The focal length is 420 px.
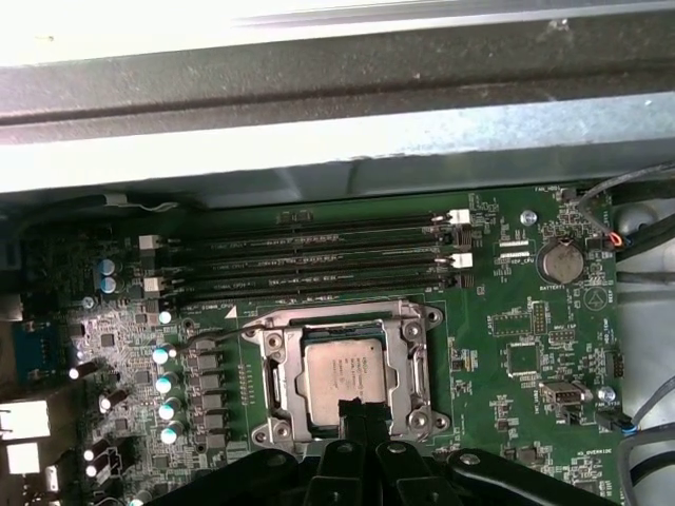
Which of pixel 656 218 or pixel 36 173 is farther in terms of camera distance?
pixel 656 218

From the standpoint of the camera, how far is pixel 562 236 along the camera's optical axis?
0.212 metres

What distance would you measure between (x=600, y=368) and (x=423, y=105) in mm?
211

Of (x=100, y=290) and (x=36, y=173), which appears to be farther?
(x=100, y=290)

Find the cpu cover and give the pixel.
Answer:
(275, 364)

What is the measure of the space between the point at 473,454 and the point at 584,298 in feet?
0.469

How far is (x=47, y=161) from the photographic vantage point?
0.210 ft

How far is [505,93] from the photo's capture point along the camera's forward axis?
6.3cm

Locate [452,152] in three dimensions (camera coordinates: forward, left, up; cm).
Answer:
(6.4, -1.8, 1.6)

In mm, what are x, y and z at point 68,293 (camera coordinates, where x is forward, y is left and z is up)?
(214, 139, -18)

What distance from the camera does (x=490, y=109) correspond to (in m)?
0.063

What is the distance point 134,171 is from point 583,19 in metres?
0.071

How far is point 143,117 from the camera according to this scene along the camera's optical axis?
2.48 inches

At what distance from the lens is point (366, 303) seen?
0.694 ft

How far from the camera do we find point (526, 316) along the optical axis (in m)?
0.213

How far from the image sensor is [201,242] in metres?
0.212

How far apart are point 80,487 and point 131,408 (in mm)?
47

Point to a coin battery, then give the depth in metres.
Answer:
[561, 261], 0.206 metres
